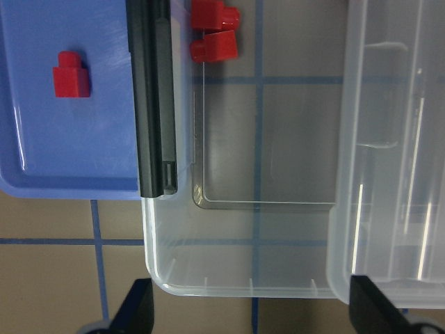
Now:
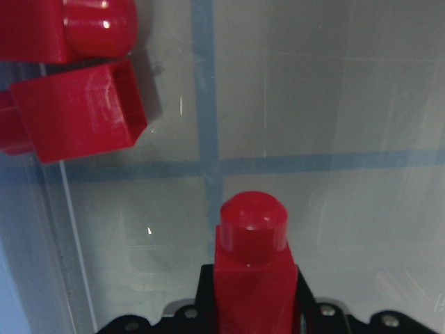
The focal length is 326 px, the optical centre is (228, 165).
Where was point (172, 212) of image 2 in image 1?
[241, 90]
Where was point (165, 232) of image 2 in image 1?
[237, 101]
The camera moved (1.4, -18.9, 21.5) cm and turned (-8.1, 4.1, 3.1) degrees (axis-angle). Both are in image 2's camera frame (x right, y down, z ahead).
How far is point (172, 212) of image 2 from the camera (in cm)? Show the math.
Match in image 1: (241, 90)
Lens distortion: small
Corrected for the turn = (241, 90) rotated by (8.1, -4.1, -3.1) degrees = (212, 39)
Shift in y = 39 − 212 = -173 px
Pixels from centre = 39 − 165 = -126 px
Depth = (focal length × move down − pixels from centre × move ahead) / shift = (326 × (-18.9) − (-126) × 21.5) / (-173) = (-6161.4 − (-2709)) / (-173) = -3452.4 / (-173) = 20.0 cm
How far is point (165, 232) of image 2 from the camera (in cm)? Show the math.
Match in image 1: (237, 101)
Lens distortion: small
Corrected for the turn = (237, 101) rotated by (8.1, -4.1, -3.1) degrees = (209, 52)
Shift in y = 52 − 232 = -180 px
Pixels from centre = 52 − 165 = -113 px
Depth = (focal length × move down − pixels from centre × move ahead) / shift = (326 × (-18.9) − (-113) × 21.5) / (-180) = (-6161.4 − (-2429.5)) / (-180) = -3731.9 / (-180) = 20.7 cm
